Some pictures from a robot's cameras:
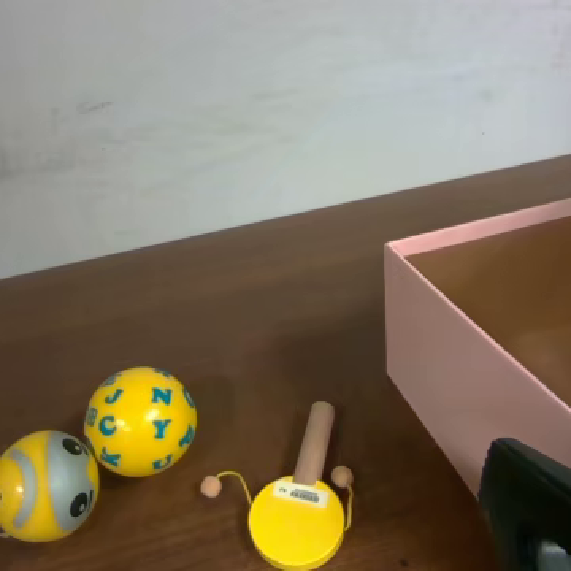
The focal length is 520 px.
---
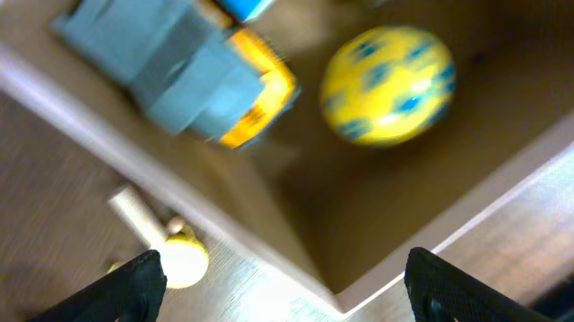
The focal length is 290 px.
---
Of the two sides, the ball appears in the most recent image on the right.
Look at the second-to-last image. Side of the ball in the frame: left.
